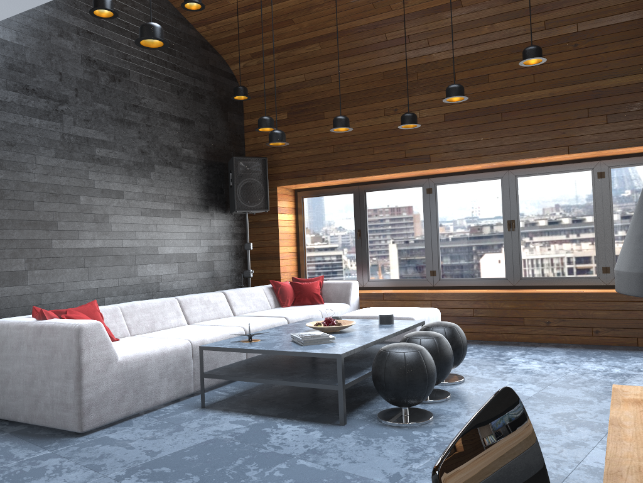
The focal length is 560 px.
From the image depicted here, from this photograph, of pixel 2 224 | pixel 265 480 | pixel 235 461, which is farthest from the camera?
pixel 2 224

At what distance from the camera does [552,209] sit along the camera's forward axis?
20.6ft

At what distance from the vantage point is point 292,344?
12.5 ft

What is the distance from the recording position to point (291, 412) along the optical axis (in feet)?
12.1

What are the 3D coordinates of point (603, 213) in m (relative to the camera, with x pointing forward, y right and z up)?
(6.02, 3.04, 0.29)

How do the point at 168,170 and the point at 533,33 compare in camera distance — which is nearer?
the point at 533,33

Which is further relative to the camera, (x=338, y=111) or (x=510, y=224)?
(x=338, y=111)

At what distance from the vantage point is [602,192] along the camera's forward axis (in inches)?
237

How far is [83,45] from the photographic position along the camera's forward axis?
5471mm

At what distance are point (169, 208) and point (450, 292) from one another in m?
3.38

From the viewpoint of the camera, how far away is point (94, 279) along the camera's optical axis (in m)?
5.46

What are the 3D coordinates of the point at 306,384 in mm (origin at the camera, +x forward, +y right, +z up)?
(3495, -97, -904)

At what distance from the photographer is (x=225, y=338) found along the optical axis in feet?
15.0

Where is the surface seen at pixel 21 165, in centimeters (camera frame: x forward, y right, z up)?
(485, -261, 65)

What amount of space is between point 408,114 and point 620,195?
2620 millimetres

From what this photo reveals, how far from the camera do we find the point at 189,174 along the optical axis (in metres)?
6.73

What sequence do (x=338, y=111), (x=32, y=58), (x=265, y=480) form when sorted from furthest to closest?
(x=338, y=111), (x=32, y=58), (x=265, y=480)

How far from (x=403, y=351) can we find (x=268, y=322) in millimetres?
2051

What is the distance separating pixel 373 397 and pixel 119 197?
11.3ft

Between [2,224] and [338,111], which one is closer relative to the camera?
[2,224]

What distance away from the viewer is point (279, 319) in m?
5.34

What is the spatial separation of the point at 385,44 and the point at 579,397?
4510 millimetres

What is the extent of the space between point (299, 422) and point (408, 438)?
0.72m
